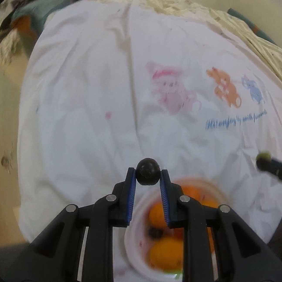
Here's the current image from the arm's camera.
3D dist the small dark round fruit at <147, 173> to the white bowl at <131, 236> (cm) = 11.8
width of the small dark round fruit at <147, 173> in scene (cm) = 2.3
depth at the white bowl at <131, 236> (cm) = 15.5
